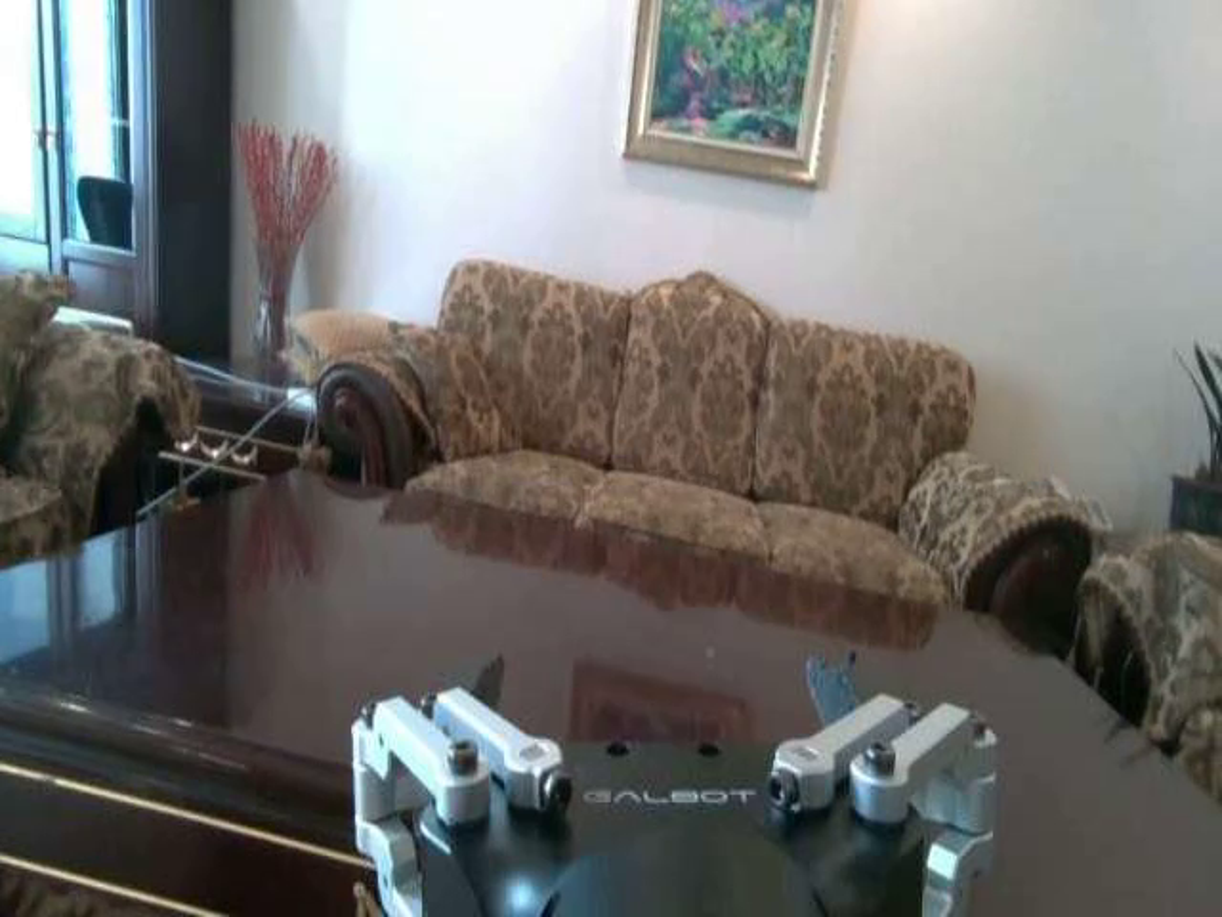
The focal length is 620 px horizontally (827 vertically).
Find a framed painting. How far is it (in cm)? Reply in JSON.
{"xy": [732, 75], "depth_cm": 252.2}
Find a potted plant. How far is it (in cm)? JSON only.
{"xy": [1194, 495], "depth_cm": 224.5}
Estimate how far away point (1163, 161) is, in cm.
235.6
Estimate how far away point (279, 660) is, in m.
0.767
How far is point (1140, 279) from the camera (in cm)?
241.1
